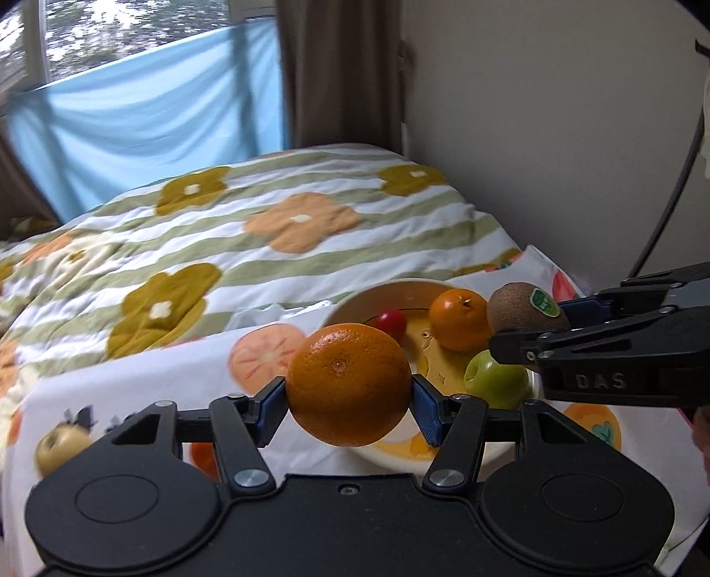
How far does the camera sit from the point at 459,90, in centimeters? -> 91.7 cm
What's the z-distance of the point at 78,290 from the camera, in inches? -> 26.5 in
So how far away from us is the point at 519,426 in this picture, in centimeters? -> 8.6 cm
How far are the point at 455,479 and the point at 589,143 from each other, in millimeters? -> 878 mm
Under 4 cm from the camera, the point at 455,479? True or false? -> false
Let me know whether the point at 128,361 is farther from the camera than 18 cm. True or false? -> true
